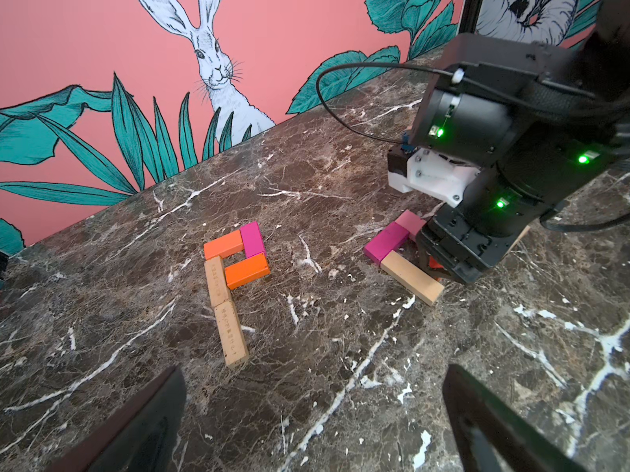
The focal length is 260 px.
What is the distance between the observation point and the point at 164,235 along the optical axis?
18.05 inches

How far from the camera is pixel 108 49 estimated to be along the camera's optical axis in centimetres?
41.5

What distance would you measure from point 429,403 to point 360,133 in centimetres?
42.7

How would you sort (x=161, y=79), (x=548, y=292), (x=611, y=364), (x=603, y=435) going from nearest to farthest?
(x=603, y=435), (x=611, y=364), (x=548, y=292), (x=161, y=79)

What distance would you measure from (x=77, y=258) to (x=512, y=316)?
0.659 metres

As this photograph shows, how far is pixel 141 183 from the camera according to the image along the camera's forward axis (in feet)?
1.836

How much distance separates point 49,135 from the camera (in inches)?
17.31

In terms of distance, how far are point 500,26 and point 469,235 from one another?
2.367 ft

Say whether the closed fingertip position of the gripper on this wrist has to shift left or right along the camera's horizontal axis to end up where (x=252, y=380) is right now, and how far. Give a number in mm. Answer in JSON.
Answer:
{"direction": "left", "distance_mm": 71}

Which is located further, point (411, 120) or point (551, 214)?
point (411, 120)

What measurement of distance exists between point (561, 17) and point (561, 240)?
1.764ft

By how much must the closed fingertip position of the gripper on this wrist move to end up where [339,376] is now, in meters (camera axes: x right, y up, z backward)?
(0.028, -0.097, -0.200)

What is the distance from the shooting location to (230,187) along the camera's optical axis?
19.78 inches

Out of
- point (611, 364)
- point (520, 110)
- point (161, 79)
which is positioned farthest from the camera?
point (161, 79)

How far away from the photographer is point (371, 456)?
10.04 inches

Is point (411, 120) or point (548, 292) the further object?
point (411, 120)

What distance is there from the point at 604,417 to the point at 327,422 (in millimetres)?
250

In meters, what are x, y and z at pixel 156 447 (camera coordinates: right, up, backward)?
(-0.049, -0.061, -0.083)

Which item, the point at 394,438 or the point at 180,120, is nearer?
the point at 394,438

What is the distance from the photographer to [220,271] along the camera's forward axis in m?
0.381

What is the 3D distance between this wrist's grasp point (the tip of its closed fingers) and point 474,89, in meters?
0.179

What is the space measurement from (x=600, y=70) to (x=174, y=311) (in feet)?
1.520

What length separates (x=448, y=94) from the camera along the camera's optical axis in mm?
170

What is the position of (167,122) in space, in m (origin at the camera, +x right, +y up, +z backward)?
(-0.294, 0.212, -0.517)

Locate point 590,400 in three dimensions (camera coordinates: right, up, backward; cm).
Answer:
(25.5, -14.3, -25.4)

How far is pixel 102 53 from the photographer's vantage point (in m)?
0.414

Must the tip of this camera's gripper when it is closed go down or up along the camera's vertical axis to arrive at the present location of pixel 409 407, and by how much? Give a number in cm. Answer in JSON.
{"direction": "down", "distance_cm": 11.3}
